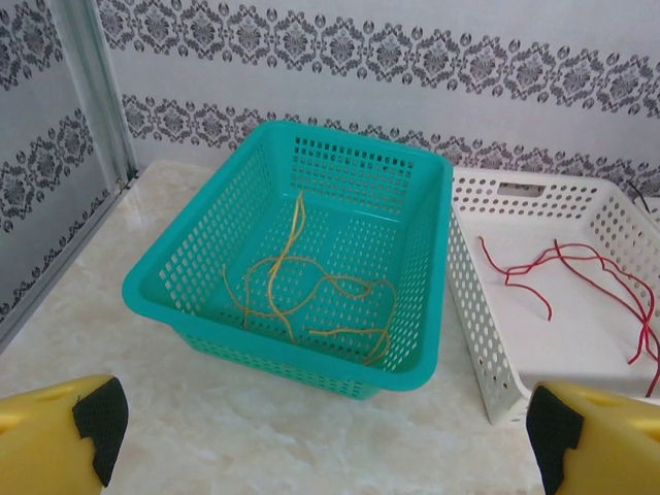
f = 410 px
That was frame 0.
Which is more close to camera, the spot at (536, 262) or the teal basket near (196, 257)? the teal basket near (196, 257)
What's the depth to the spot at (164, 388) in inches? 15.0 inches
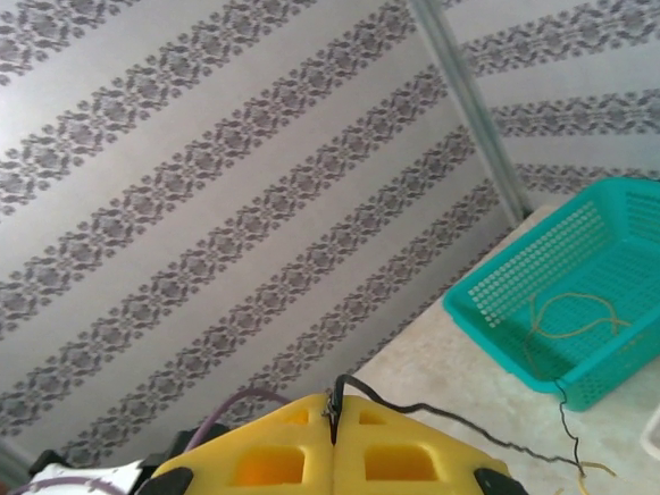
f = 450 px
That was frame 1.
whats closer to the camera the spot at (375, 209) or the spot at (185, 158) the spot at (185, 158)
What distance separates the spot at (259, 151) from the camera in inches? 30.0 inches
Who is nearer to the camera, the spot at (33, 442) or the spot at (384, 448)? the spot at (384, 448)
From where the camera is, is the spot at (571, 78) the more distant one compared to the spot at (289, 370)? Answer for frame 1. nope
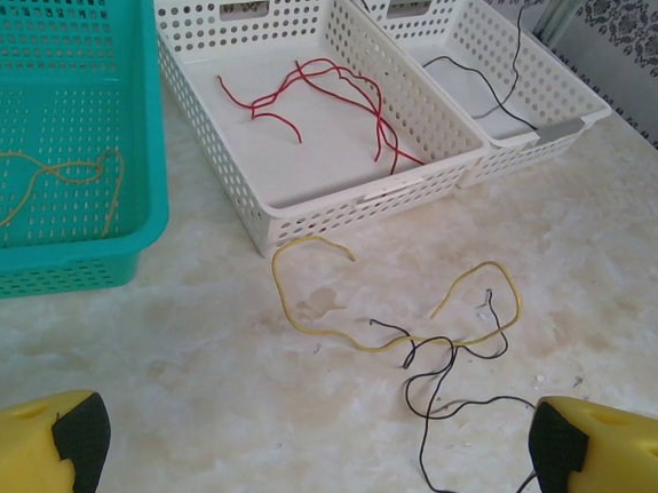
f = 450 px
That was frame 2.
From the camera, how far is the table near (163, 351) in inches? 13.9 inches
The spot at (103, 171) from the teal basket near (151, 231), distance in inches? 7.5 inches
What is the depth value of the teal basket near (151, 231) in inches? 11.6 inches
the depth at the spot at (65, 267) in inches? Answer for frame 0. 20.1 inches
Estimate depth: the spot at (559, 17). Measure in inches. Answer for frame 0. 18.3 inches
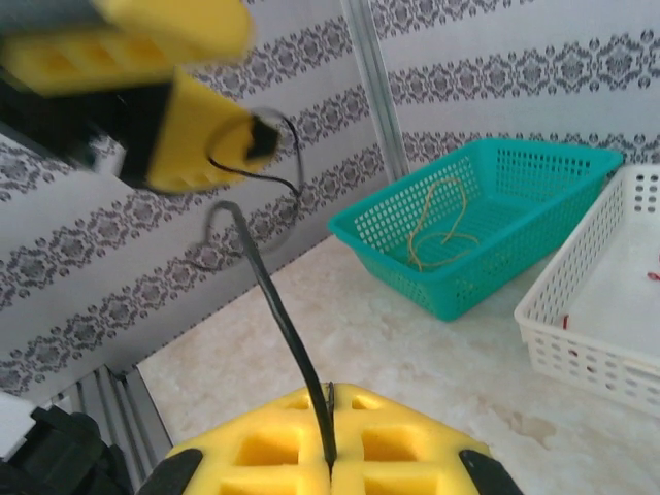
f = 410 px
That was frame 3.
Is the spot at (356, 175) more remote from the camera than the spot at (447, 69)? yep
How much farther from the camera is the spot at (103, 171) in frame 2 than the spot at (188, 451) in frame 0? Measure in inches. 3.7 inches
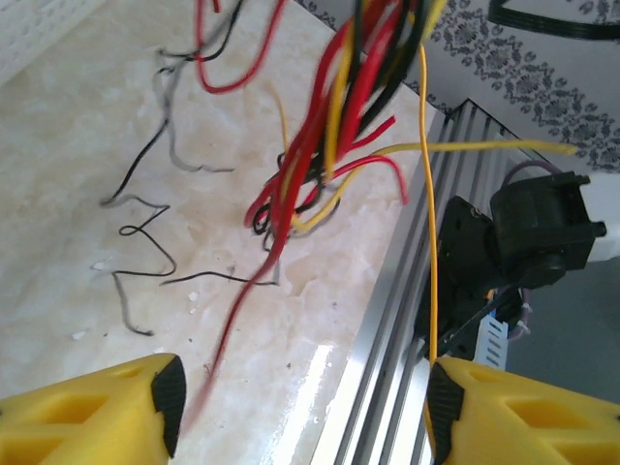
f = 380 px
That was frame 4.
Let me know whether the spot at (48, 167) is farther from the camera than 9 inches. yep
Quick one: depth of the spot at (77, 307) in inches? 10.5 inches
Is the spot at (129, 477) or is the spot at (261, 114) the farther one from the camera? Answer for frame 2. the spot at (261, 114)
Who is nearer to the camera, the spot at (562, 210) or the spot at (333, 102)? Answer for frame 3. the spot at (562, 210)
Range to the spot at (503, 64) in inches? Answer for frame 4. 21.3 inches
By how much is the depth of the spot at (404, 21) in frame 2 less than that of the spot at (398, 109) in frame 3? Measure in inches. 9.3 inches
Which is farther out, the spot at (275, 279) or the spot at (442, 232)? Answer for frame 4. the spot at (442, 232)
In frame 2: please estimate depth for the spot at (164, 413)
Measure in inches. 12.9 inches
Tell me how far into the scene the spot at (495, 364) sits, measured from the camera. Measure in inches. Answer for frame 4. 15.9 inches
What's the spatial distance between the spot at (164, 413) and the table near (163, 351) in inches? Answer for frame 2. 1.9 inches
